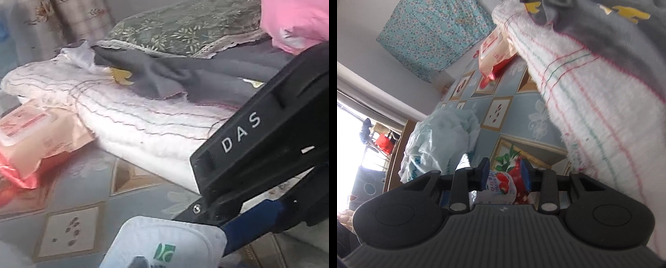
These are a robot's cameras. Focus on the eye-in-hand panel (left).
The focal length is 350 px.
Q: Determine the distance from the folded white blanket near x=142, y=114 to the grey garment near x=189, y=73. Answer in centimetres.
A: 13.0cm.
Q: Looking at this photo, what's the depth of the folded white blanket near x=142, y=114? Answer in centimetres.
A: 37.3cm.
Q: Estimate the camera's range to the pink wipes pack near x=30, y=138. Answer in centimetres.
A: 41.1cm.
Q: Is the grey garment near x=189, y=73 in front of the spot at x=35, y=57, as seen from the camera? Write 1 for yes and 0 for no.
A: 1
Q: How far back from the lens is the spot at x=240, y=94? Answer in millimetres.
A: 402mm.
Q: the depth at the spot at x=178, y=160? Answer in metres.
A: 0.325m.
